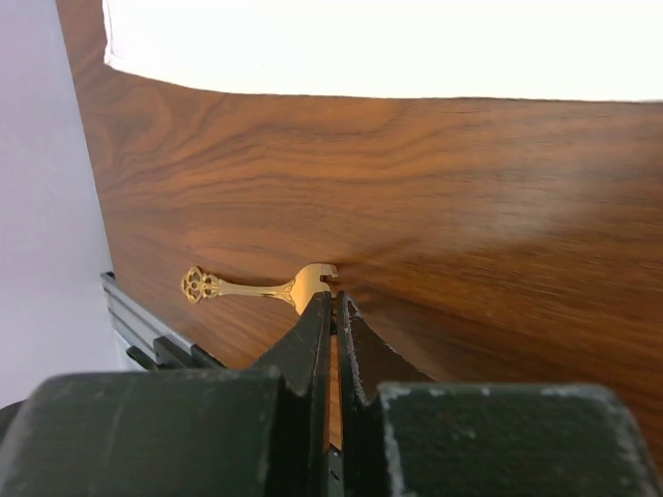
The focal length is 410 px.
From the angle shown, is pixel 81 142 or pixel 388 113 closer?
pixel 388 113

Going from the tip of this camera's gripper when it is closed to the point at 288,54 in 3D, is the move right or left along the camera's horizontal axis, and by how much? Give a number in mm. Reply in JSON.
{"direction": "left", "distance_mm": 19}

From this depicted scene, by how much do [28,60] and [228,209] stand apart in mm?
381

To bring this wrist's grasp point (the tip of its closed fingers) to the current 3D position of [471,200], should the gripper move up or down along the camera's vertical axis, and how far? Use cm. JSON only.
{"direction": "up", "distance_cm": 3.4}

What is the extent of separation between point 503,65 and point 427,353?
0.09 m

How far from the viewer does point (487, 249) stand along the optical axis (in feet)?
0.39

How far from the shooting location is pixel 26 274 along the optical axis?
46.0cm

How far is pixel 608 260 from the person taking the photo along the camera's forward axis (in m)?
0.10

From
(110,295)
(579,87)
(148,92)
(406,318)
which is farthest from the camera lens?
(110,295)

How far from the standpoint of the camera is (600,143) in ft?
0.30

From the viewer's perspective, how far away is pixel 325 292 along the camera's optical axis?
0.15 m

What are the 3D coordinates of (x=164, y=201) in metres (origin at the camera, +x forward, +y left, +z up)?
(0.304, 0.132, 0.040)

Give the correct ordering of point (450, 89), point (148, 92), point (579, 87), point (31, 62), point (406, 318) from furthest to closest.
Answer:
1. point (31, 62)
2. point (148, 92)
3. point (406, 318)
4. point (450, 89)
5. point (579, 87)

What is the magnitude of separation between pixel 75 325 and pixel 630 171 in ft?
1.90

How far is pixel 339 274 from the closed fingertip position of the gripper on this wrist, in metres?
0.02

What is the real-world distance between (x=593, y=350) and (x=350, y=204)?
3.59 inches

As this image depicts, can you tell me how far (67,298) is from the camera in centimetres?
49.1

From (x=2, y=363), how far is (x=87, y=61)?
0.35m

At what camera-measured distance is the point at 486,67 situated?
0.10 meters

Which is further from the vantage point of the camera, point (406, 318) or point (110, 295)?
point (110, 295)

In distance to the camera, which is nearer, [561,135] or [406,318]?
[561,135]

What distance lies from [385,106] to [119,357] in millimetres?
545

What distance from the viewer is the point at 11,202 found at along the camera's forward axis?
0.44m

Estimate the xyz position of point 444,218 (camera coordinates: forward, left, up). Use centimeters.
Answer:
(12.6, -3.2, 1.1)

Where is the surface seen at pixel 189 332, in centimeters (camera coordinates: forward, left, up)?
(33.0, 12.3, -6.3)

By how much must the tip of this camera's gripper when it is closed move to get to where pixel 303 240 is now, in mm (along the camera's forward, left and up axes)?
(34, 15, 24)

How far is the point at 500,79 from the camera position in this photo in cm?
10.3
